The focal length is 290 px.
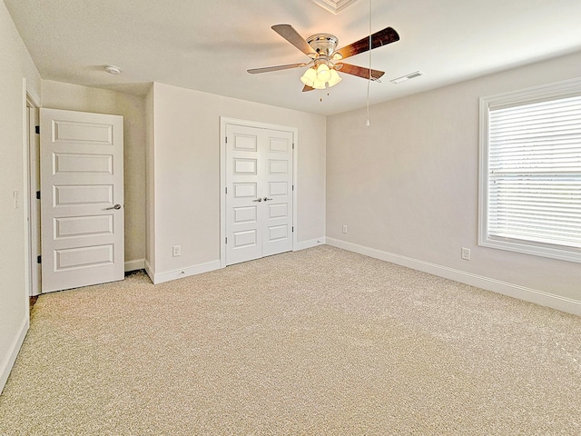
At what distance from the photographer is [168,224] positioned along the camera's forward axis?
383 cm

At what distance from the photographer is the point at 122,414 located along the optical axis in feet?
5.32

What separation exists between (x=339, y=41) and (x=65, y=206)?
11.7 feet

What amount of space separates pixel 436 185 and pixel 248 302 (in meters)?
2.96

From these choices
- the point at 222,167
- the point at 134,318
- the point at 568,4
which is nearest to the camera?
the point at 568,4

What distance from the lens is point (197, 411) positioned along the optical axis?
5.42ft

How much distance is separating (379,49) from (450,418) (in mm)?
2882

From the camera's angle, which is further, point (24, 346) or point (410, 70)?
point (410, 70)

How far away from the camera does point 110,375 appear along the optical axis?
6.41ft

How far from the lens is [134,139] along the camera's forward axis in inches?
163

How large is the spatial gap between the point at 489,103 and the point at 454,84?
0.53 meters

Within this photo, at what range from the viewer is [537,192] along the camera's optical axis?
3104mm

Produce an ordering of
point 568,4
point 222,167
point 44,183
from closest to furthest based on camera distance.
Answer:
point 568,4, point 44,183, point 222,167

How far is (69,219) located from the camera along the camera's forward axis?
352 cm

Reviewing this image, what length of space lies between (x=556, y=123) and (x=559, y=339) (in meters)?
2.09

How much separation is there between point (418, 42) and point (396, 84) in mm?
1148

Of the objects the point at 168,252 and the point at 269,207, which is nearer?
the point at 168,252

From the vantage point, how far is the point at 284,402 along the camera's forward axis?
172 cm

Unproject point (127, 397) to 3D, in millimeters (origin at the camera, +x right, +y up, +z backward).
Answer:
(-988, -1087, -1757)

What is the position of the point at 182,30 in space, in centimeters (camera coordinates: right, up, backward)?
(-89, 154, -237)

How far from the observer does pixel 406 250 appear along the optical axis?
445 cm

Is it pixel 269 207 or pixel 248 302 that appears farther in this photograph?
pixel 269 207

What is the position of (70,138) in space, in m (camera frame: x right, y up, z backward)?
(-2.63, 0.95, -3.46)
